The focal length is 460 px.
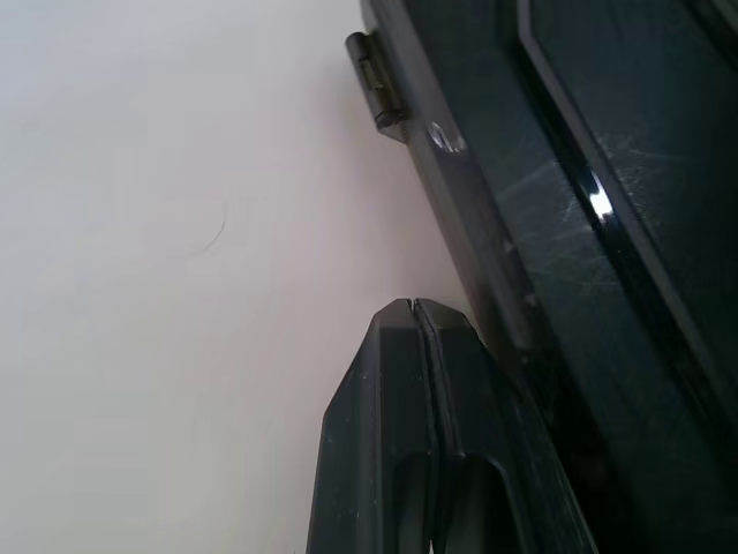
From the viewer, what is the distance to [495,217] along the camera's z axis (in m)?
0.073

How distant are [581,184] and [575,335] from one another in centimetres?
2.5

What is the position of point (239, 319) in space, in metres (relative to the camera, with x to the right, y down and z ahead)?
(-0.030, 0.009, 0.104)

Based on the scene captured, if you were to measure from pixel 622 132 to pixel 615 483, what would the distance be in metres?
0.055

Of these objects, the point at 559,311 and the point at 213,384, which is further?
the point at 213,384

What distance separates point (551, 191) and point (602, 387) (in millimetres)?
31

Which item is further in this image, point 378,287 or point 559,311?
point 378,287

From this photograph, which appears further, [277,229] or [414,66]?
[277,229]

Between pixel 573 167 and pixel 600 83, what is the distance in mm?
18

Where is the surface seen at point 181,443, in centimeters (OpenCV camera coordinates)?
(-4.0, 3.5, 9.6)

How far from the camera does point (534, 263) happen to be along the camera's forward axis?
7.0cm

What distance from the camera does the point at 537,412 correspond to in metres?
0.063

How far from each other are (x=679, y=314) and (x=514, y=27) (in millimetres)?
57

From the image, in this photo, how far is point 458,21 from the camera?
3.29 inches

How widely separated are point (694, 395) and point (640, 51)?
5.9 centimetres

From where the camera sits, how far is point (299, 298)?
103mm

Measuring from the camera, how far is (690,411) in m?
0.063

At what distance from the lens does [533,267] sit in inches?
2.73

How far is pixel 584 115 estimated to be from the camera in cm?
7.7

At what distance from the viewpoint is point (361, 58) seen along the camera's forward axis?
101mm

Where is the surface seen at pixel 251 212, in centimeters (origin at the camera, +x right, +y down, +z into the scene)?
(-2.9, -1.6, 11.2)
